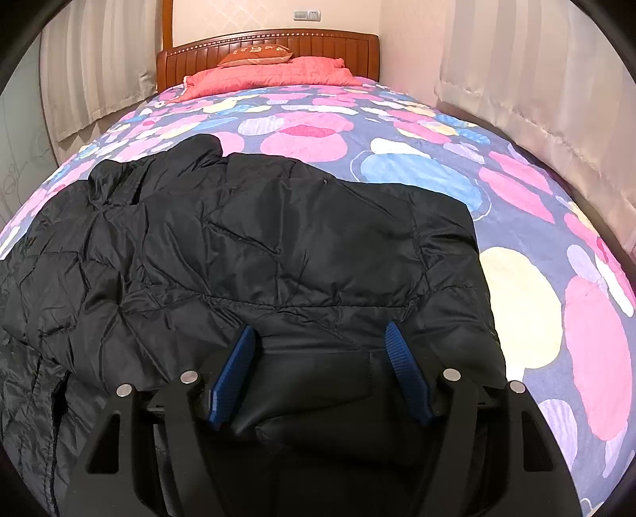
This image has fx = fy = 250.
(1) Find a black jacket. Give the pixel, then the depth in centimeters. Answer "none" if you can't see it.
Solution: (278, 247), 13.1 centimeters
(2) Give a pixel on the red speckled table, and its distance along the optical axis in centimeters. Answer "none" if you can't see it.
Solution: none
